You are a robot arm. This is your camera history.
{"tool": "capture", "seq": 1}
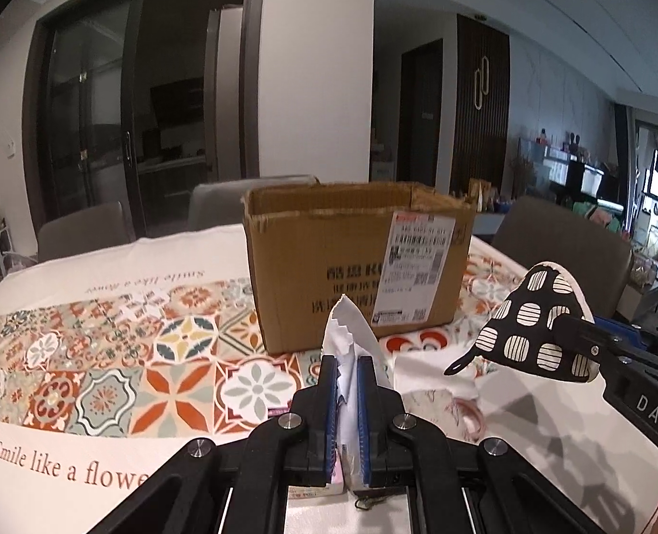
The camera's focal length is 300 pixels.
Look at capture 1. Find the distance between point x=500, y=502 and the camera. 4.1cm.
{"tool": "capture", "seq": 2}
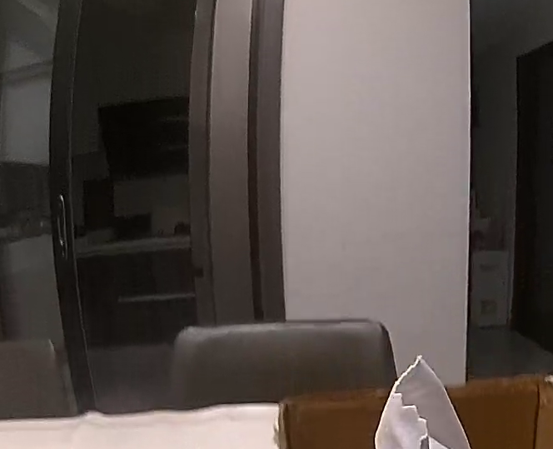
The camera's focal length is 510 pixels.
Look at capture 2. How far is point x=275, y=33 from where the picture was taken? 153.4cm.
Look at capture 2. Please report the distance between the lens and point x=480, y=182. 387.0cm.
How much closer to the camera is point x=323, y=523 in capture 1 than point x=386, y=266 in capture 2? 140.9cm.
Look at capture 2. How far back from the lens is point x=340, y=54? 152.7cm.
